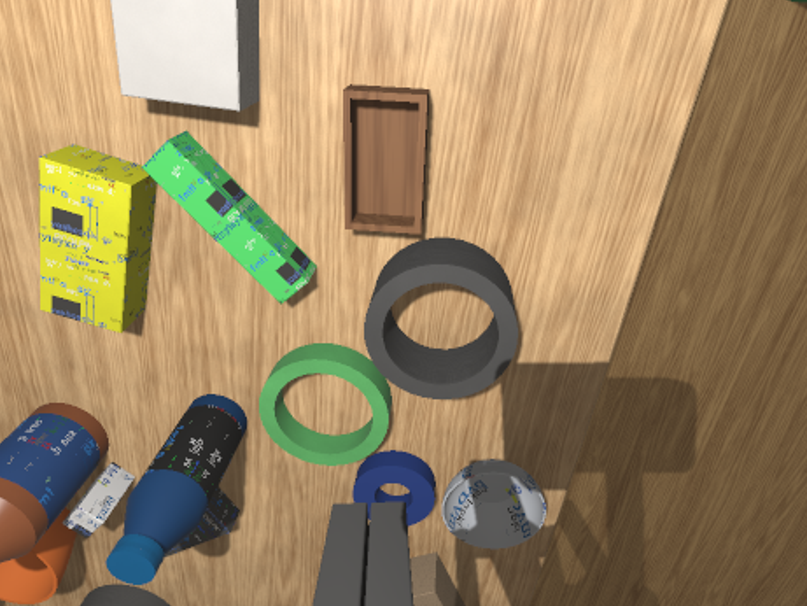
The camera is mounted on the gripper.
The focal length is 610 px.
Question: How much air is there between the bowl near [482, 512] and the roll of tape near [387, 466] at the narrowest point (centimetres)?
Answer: 1.0

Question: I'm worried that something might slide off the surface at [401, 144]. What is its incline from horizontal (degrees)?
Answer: 0

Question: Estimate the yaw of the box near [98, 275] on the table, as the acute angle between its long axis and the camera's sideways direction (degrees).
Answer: 74

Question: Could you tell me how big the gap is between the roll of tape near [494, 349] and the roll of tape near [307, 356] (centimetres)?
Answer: 2.3

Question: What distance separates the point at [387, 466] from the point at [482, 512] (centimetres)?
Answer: 9.6

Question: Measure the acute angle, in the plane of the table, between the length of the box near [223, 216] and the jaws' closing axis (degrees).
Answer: 50

